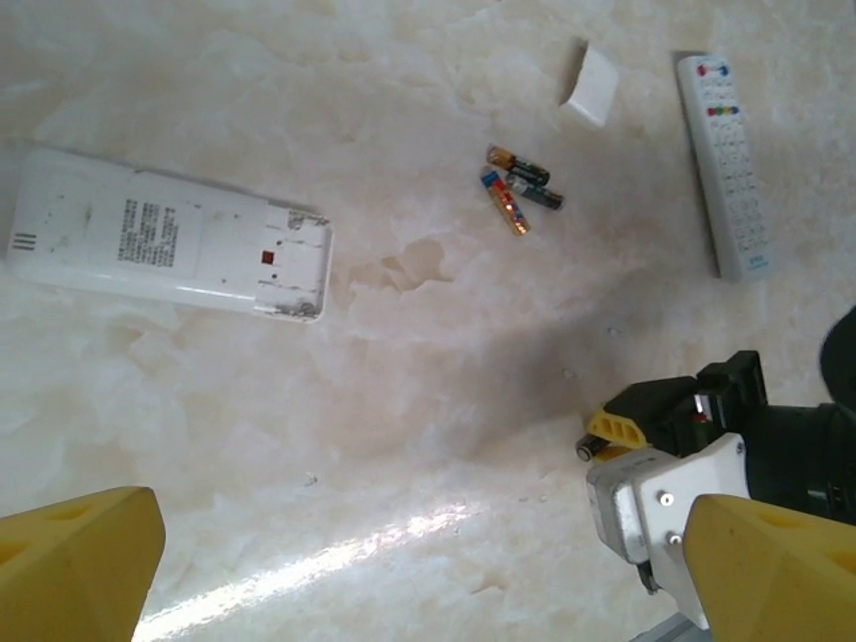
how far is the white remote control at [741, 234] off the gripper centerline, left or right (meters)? right by 0.25 meters
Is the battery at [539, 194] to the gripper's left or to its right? right
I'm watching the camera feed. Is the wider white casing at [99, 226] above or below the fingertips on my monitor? above
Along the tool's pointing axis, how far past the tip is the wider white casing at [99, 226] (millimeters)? 135 millimeters
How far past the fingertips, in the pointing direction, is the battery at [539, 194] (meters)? 0.26 meters
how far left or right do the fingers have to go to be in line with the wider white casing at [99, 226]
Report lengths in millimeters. left by 130 millimeters
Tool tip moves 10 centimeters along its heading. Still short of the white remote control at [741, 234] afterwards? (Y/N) Y
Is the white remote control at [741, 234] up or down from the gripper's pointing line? down
